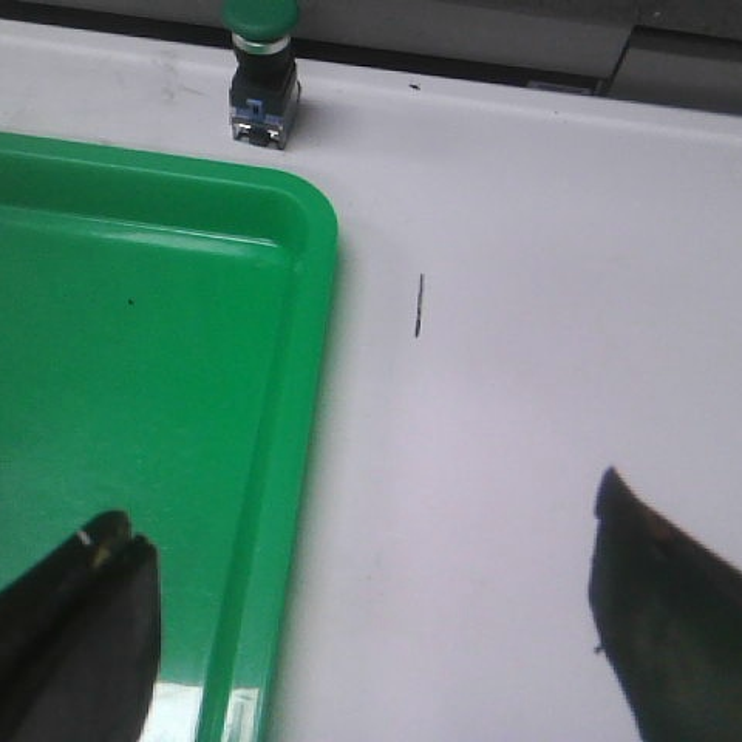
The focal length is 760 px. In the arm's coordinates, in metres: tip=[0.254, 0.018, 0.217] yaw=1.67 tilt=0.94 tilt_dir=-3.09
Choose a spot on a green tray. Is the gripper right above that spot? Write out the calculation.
Green tray: at (96, 320)
Spot straight below the gripper: (347, 732)
Gap right in the picture ≈ -0.116 m
Gap up in the picture ≈ 0.172 m
Picture right, in the arm's axes = (cos(yaw), sin(yaw)) = (cos(1.67), sin(1.67)) = (-0.099, 0.995)
Picture up, in the arm's axes = (-sin(yaw), cos(yaw)) = (-0.995, -0.099)
Move = gap right · picture right + gap up · picture up = -0.116 · (-0.099, 0.995) + 0.172 · (-0.995, -0.099) = (-0.160, -0.132) m
Goal = tip + move = (0.254, 0.018) + (-0.160, -0.132) = (0.094, -0.114) m
Length of the move = √((-0.160)² + (-0.132)²) = 0.207 m
Lined up (within 0.02 m)? 0.207 ≥ 0.02, so no
